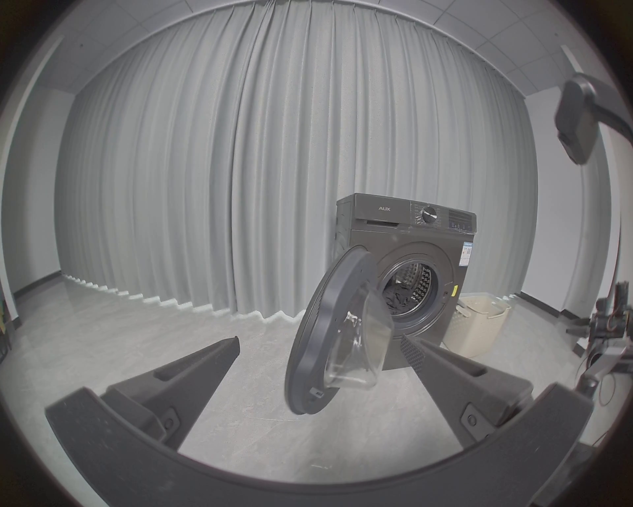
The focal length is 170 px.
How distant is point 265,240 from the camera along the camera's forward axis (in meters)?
1.082

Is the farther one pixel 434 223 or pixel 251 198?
pixel 251 198

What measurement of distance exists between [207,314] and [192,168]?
1.067 meters

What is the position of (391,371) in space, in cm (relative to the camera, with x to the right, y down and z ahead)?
(40.7, 63.4, 75.8)

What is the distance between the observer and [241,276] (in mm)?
1113

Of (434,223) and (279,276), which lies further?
(279,276)

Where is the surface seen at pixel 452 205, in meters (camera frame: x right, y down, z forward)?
(1.071, -0.379, 1.093)

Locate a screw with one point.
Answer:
[469,419]

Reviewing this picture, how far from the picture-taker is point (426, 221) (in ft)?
1.852

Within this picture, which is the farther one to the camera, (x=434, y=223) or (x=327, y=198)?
(x=327, y=198)

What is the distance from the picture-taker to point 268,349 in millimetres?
901

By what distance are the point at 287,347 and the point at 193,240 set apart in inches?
37.76

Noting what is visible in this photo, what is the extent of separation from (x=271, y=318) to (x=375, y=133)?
1.488 metres

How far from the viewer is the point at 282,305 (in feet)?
4.107

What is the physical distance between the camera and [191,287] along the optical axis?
110.7 centimetres

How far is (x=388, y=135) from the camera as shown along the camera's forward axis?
0.936 metres

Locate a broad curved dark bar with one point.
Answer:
(317, 492)

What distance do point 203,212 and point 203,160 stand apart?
0.349 metres

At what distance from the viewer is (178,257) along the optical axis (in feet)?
3.530
